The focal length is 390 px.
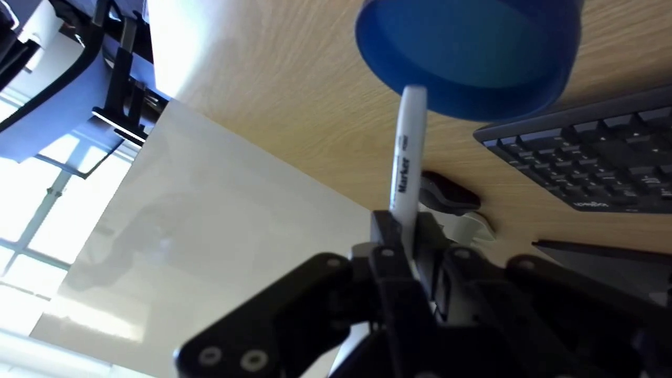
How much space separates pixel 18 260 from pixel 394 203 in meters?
4.240

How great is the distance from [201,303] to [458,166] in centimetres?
70.8

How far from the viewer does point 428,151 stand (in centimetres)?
45.4

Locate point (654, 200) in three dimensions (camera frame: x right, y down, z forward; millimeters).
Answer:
(242, 7, 293)

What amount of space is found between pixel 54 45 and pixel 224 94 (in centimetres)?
371.9

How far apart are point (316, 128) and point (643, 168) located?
0.384 meters

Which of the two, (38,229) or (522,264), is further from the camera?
(38,229)

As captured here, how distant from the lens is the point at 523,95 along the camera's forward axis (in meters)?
0.154

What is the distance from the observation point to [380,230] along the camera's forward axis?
15.1cm

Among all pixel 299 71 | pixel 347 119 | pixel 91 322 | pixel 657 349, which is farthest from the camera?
pixel 91 322

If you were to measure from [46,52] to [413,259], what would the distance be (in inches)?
164.81

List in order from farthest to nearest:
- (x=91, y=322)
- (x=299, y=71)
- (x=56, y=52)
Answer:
(x=56, y=52)
(x=91, y=322)
(x=299, y=71)

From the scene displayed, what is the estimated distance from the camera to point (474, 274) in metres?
0.113

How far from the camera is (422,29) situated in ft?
0.510

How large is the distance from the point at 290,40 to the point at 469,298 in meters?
0.310

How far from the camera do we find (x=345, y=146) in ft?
1.885

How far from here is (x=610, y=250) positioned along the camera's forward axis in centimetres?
47.9

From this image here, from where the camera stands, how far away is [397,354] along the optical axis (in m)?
0.075

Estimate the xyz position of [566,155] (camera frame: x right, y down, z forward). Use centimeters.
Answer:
(17.4, -2.7, 29.2)

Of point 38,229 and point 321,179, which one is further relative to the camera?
point 38,229

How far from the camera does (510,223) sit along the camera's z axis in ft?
1.870

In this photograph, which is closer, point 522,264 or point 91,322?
point 522,264

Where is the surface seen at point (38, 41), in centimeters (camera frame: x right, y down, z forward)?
(-220.6, -110.6, 285.6)
